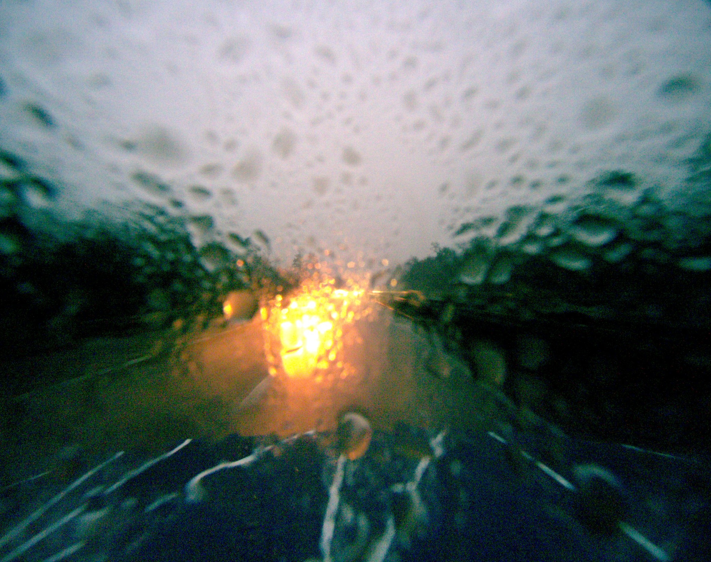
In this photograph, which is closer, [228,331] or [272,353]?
[272,353]

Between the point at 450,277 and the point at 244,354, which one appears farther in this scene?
the point at 450,277

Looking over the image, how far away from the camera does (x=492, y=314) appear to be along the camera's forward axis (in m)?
8.29

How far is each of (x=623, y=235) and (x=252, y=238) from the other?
82795mm

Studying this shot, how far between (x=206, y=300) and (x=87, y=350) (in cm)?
2949

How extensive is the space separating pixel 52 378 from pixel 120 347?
3550mm

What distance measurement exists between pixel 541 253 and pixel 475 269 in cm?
2699

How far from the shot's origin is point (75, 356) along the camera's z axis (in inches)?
312

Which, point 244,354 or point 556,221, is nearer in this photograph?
point 244,354

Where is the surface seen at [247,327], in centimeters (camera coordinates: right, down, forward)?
(-546, 234, 1369)

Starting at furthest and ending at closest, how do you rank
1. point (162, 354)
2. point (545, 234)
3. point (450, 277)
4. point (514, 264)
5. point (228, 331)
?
1. point (514, 264)
2. point (450, 277)
3. point (545, 234)
4. point (228, 331)
5. point (162, 354)

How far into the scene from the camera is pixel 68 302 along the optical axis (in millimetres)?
17418

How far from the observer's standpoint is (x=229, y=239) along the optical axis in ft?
184

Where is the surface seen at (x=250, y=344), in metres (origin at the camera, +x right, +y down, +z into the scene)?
(-3.48, 2.11, 8.97)

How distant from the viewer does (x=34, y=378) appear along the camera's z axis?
5.70 meters

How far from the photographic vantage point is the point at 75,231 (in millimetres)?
21996

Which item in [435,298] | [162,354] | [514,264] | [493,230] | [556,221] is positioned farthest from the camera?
[493,230]

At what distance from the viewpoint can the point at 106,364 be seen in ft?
22.4

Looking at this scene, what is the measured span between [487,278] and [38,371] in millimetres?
72372

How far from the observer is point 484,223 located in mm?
75837

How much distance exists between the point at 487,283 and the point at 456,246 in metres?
14.9

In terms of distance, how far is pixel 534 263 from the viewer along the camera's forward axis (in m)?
44.0

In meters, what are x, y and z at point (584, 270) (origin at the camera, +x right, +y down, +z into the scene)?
(28.35, -1.22, 34.71)
